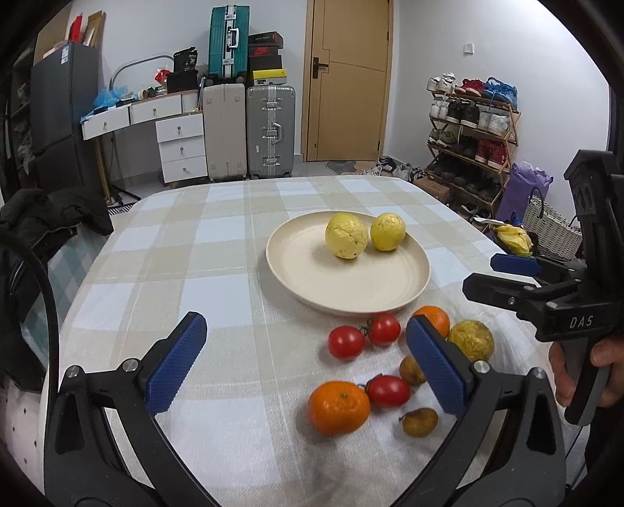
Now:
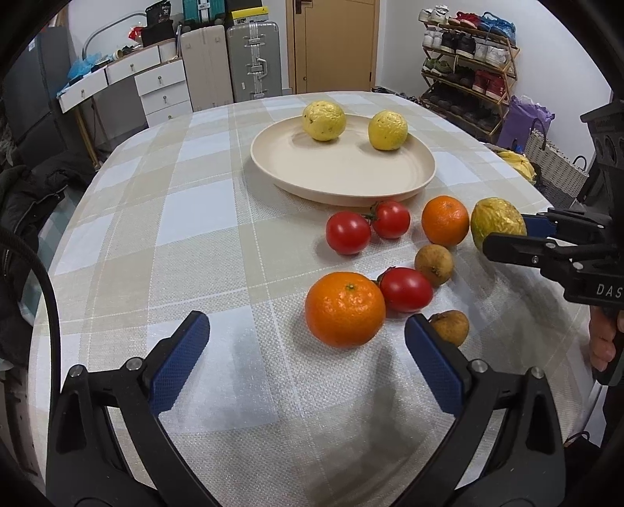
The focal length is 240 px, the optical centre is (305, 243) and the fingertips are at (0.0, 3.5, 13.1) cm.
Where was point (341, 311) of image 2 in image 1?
[335, 412]
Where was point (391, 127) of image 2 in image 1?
[390, 229]
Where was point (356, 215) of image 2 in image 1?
[354, 329]
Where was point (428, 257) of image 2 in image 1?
[410, 367]
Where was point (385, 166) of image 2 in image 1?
[384, 271]
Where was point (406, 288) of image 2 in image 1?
[388, 392]
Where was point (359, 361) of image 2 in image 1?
[347, 443]
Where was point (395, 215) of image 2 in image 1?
[387, 328]
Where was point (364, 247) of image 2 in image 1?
[359, 354]
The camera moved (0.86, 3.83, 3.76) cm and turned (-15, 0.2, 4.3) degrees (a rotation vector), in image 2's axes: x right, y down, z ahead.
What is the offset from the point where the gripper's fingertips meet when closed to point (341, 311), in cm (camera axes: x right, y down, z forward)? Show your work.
Same point in image 1: (335, 412)
Lens distortion: too large to triangulate
Depth by eye ≈ 10.9 cm
Right of the camera = (x − centre x) × depth / focal length = (341 − 305) × 10.9 / 240 = 1.6 cm
Down from the camera = (y − centre y) × depth / focal length = (311 − 243) × 10.9 / 240 = 3.1 cm
Offset = (right, down, depth) − fingertips = (1.6, 3.1, 10.9) − (0.0, 3.5, 13.1) = (1.6, -0.4, -2.2) cm
Is that point where the fingertips would close? yes
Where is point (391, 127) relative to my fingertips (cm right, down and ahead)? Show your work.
Same point in image 1: (390, 229)
Lens distortion: too large to triangulate
Depth by eye ≈ 24.5 cm
Right of the camera ≈ 10.1 cm
Down from the camera ≈ -13.6 cm
Offset = (right, down, depth) − fingertips = (10.1, -13.6, 24.5) − (0.0, 3.5, 13.1) = (10.1, -17.1, 11.4) cm
Is that point where the fingertips would close? no
